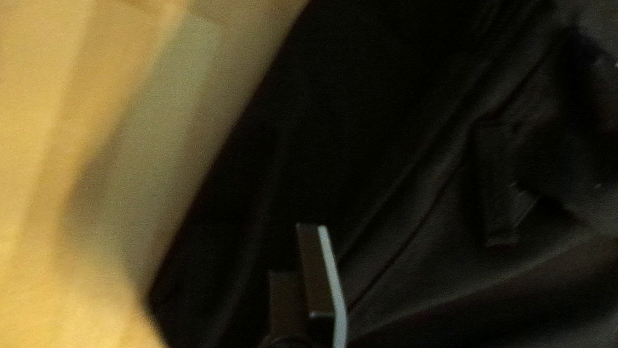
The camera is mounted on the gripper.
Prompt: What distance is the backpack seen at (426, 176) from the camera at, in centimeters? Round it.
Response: Approximately 27 cm.

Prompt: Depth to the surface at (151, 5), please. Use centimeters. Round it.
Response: Around 25 cm.

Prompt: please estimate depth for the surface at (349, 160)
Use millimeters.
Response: The surface at (349, 160) sits about 270 mm away.

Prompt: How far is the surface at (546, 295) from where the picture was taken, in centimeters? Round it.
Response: It's 29 cm away.

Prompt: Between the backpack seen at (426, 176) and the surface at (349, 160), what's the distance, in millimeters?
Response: 36 mm or so.

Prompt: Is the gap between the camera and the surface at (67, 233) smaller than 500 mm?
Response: yes

